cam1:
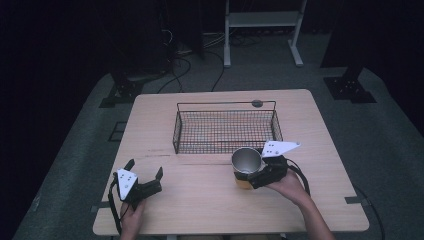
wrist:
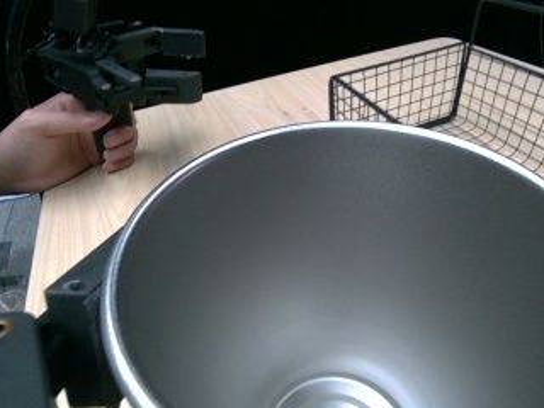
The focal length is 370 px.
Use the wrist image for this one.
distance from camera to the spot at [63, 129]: 31.7 centimetres.
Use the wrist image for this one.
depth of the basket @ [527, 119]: 33.2 centimetres.
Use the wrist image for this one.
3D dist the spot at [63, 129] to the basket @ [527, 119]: 41.4 centimetres.
